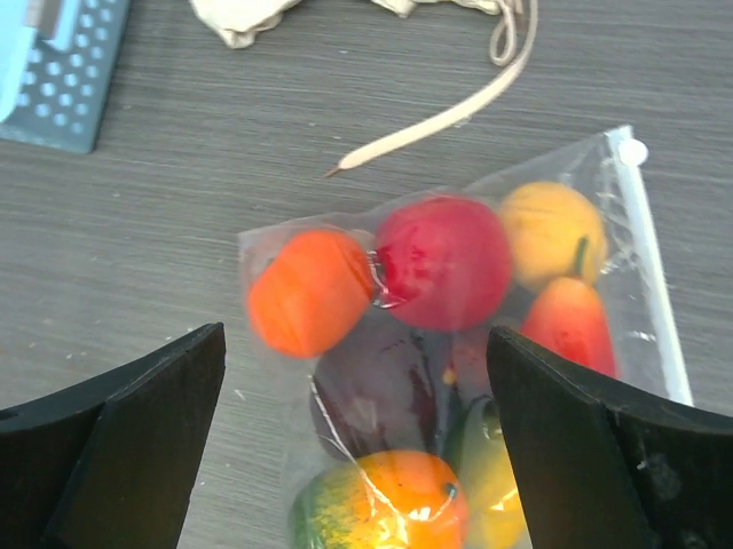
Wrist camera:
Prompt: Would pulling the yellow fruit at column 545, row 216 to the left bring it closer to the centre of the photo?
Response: Yes

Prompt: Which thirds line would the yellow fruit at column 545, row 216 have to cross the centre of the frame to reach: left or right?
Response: Left

